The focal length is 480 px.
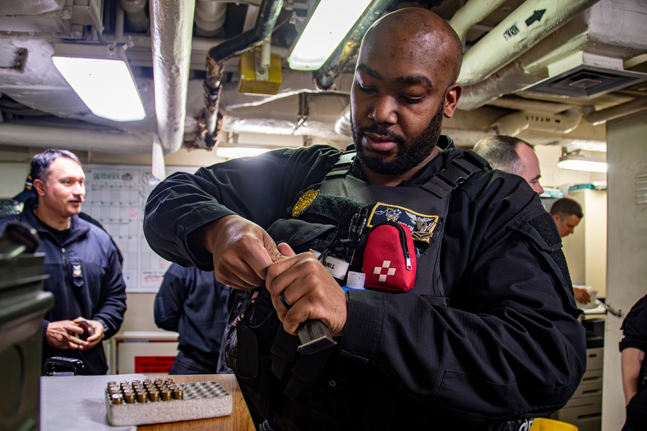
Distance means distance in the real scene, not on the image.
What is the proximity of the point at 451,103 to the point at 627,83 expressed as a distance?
6.34 feet

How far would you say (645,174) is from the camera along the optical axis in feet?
11.9

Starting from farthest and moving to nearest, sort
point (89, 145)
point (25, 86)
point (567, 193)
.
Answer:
point (567, 193) → point (89, 145) → point (25, 86)

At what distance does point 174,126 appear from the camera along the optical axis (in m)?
3.66

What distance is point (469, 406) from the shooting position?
88 centimetres

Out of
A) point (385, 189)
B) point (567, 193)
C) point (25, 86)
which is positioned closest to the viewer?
point (385, 189)

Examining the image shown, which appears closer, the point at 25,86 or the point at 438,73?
the point at 438,73

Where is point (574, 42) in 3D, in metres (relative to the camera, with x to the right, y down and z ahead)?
(1.23, -0.85, 2.35)

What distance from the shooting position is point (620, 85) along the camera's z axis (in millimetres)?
2773

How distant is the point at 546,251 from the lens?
1.02 m

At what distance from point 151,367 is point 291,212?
14.4ft

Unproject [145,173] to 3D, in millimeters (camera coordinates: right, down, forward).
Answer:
(-1943, -460, 5242)

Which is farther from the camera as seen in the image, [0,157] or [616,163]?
[0,157]

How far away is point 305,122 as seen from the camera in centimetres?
454

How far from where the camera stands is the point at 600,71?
2533 millimetres

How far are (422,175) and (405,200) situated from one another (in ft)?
0.44

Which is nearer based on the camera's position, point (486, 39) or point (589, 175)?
point (486, 39)

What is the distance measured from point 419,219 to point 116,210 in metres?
4.71

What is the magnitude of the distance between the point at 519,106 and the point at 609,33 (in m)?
2.41

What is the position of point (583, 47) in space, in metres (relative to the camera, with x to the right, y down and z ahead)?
(1.28, -0.83, 2.36)

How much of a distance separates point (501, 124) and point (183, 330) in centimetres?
348

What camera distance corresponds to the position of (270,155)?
1.49 m

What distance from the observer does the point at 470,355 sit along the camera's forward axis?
2.87 ft
